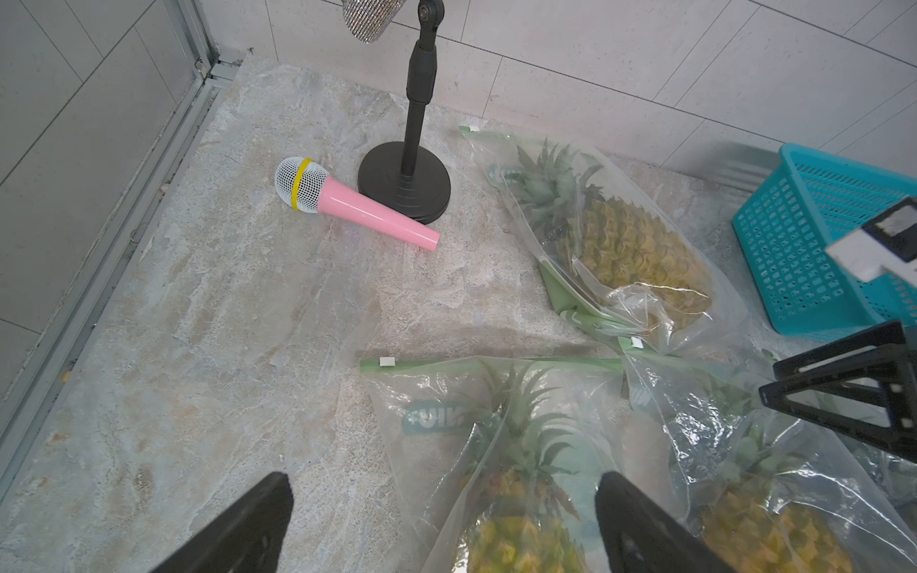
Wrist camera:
side shift to align with the pink microphone: 0.135 meters to the left
fingertips to the pink microphone along approach axis: 0.270 meters
up-down alignment to the pink microphone, tool frame: 0.036 meters up
